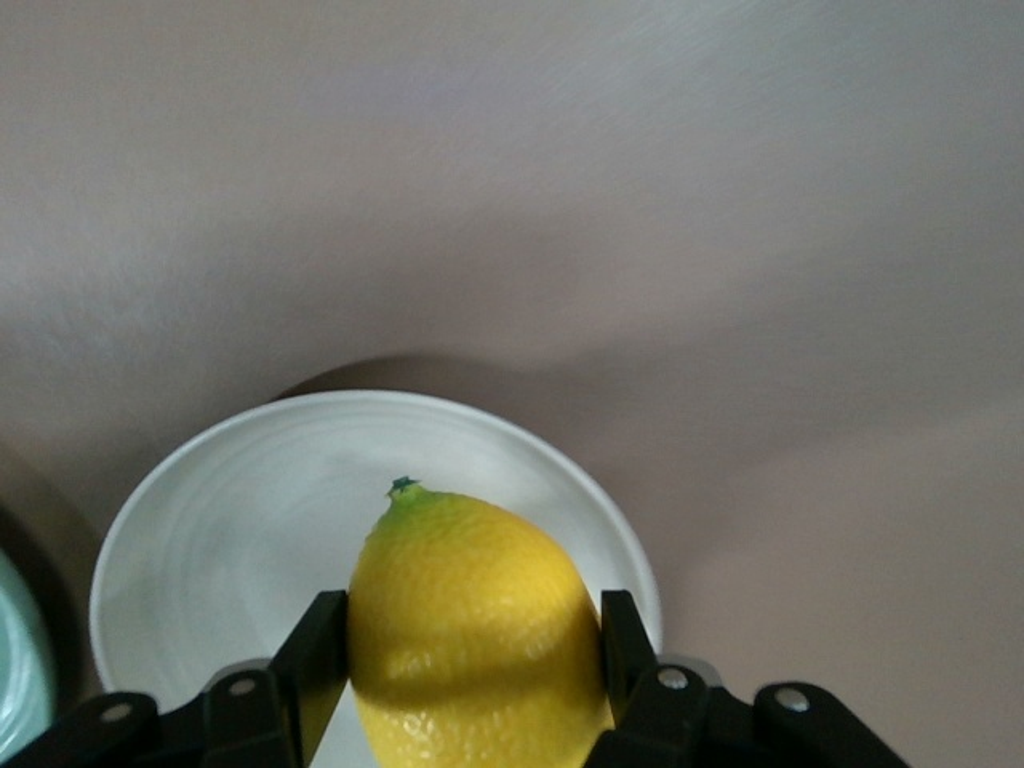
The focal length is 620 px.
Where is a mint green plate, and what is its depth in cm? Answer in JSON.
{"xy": [26, 660], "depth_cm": 22.9}
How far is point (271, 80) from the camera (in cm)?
18.8
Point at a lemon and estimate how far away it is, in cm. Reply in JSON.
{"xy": [474, 632], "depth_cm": 13.0}
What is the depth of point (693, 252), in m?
0.207
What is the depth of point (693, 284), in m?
0.211
